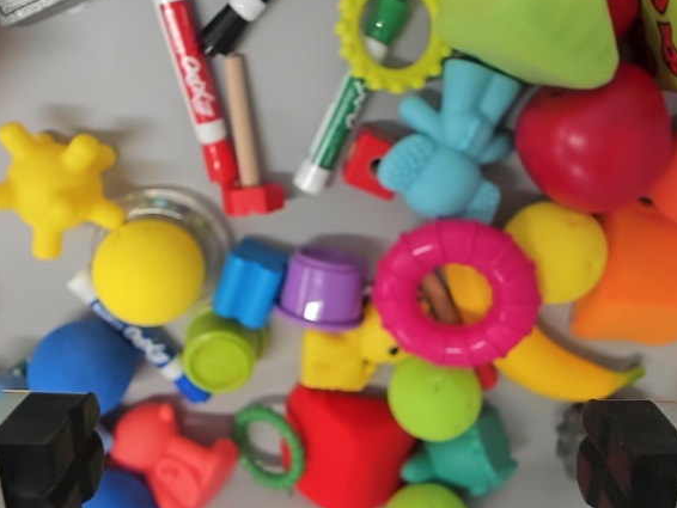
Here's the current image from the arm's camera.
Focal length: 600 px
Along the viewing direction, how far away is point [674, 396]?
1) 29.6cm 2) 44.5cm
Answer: 2)
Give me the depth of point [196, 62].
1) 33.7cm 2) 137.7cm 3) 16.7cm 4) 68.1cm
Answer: 1)
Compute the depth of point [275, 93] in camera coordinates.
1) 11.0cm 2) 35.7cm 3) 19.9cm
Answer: 2)
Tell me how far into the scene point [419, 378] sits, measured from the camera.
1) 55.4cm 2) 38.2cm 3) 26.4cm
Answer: 2)
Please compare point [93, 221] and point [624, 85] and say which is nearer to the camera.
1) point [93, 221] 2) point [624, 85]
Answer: 2)
